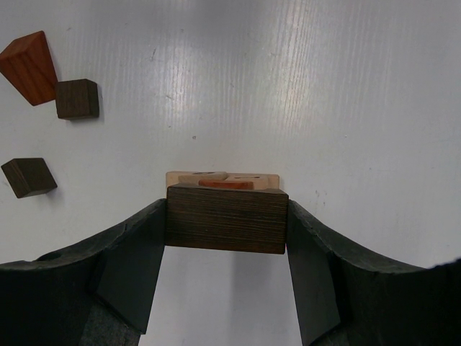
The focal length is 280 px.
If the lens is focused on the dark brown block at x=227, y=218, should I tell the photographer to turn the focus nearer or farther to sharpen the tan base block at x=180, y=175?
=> Farther
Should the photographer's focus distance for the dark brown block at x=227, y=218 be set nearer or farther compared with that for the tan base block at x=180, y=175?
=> Nearer
